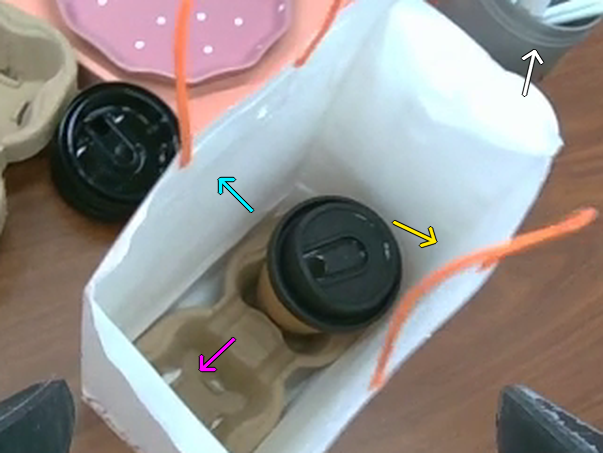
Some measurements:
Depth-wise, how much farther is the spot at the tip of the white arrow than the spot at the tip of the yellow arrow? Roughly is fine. ~10 cm
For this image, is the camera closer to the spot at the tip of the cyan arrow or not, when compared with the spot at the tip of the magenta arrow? Yes
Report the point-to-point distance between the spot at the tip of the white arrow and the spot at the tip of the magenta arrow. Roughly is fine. ~34 cm
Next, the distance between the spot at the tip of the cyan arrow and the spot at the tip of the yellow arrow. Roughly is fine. ~15 cm
